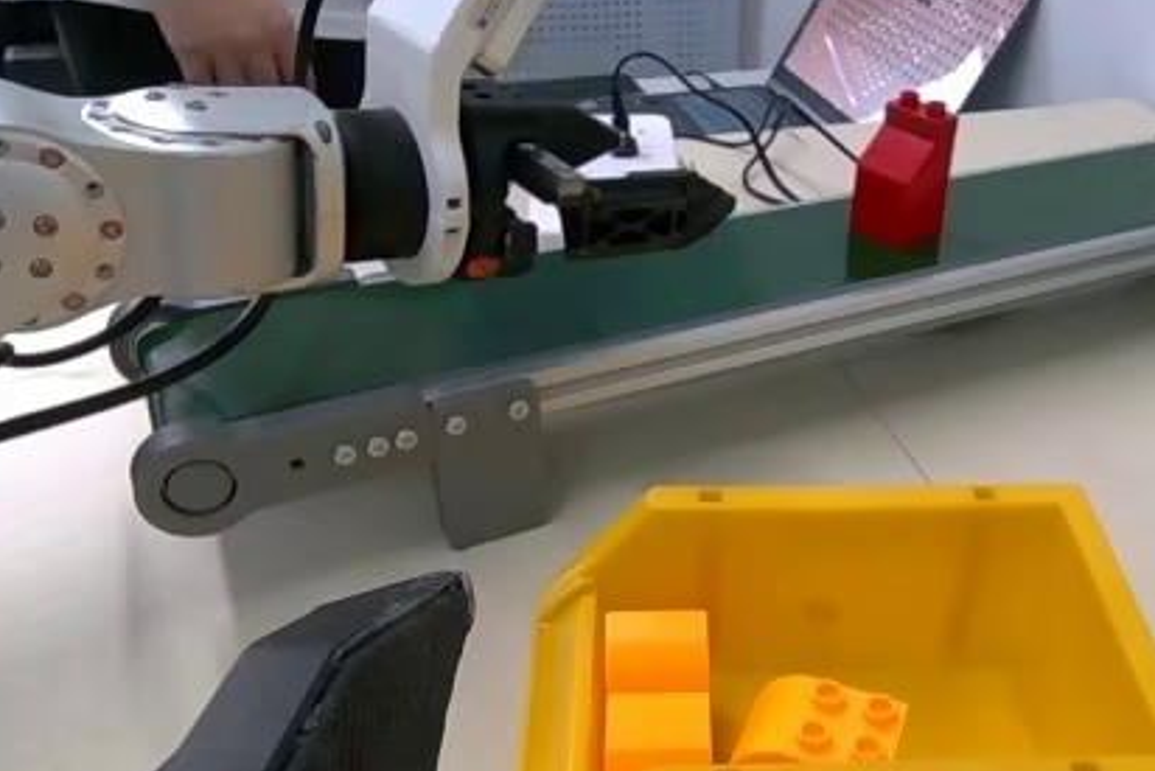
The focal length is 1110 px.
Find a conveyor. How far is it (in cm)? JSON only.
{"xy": [382, 377], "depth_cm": 39.5}
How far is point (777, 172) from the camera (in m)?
0.772
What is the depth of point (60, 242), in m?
0.281
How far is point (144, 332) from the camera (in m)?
0.406
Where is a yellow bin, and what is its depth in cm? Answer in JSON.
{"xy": [982, 606], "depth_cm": 37.3}
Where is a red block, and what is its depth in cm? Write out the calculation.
Location: (906, 166)
Endpoints: (893, 244), (918, 95)
Size in pixels = √((918 − 893)² + (244 − 95)²) = 151 px
Real size ≈ 6.7 cm
Distance = focal length × real size ÷ size in pixels = 1110 × 6.7 ÷ 151 = 49.3 cm
